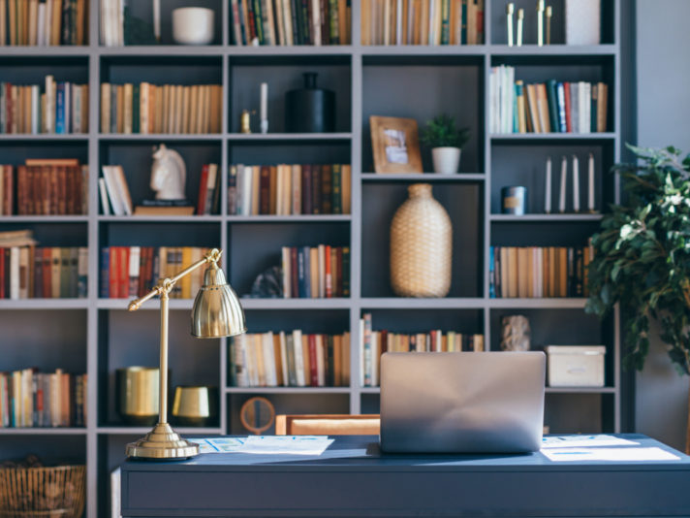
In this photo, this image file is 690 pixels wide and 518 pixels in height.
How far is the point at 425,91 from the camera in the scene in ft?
12.4

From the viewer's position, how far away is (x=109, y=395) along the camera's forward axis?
3729 millimetres

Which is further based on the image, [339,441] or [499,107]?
[499,107]

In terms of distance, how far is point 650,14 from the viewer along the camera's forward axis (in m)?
3.54

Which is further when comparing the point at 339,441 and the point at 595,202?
the point at 595,202

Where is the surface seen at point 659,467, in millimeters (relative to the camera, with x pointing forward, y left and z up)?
(1805, -757, -500)

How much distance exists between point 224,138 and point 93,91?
0.65 m

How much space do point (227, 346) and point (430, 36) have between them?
1741 millimetres

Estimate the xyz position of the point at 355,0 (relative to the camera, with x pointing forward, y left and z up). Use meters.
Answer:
(3.46, -0.05, 1.19)

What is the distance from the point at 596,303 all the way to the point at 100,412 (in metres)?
2.31

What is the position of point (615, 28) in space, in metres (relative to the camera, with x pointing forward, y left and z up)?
(3.44, -1.24, 1.06)

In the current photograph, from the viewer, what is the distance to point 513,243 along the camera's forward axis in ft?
12.3

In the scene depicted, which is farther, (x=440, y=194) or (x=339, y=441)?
(x=440, y=194)

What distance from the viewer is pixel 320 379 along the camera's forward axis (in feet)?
11.5

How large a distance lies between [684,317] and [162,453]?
2.34 metres

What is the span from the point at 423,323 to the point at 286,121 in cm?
120

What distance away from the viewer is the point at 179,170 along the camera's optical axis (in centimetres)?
365

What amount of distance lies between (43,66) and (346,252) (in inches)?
71.3

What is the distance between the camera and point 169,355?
377cm

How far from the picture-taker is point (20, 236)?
3.58m

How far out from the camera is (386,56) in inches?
140
